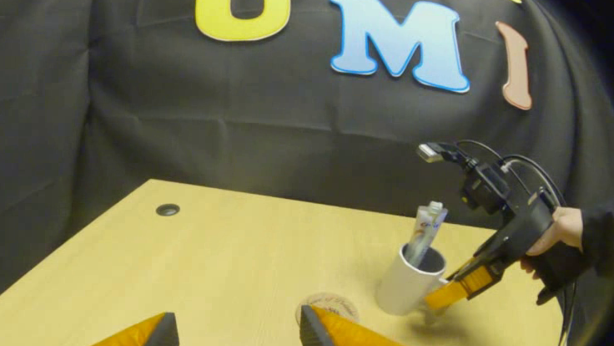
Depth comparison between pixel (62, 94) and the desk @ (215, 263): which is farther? Pixel (62, 94).
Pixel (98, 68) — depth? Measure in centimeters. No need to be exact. About 65 cm.
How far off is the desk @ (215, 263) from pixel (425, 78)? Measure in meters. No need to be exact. About 0.72 m.
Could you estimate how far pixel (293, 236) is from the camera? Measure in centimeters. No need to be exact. About 54 cm.
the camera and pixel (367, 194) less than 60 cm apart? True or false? False.
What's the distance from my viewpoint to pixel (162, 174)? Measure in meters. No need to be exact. About 0.74 m.
